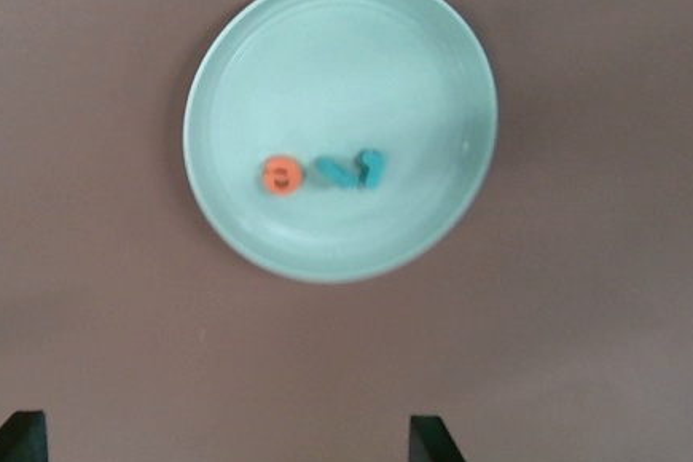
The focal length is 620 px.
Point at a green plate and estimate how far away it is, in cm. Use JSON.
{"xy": [351, 59], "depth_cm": 38.6}
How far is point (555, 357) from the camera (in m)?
0.498
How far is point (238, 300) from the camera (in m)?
0.446
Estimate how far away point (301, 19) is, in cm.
37.0
